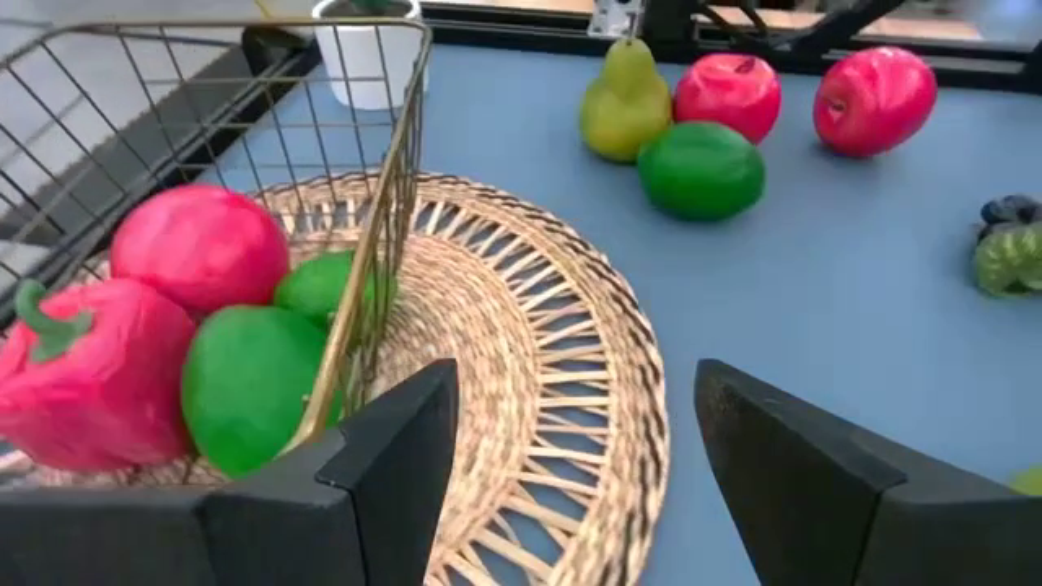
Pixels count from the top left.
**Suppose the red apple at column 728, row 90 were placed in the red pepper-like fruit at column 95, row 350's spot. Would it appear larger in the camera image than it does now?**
yes

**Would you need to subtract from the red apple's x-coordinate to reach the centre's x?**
yes

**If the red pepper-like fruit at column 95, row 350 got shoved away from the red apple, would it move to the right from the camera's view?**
no

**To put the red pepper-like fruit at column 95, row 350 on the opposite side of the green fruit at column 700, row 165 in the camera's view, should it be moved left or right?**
right

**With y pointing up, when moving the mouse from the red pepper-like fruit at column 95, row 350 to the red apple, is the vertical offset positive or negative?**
positive

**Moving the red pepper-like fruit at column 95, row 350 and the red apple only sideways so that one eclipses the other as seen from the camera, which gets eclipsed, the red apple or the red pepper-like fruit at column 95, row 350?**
the red apple

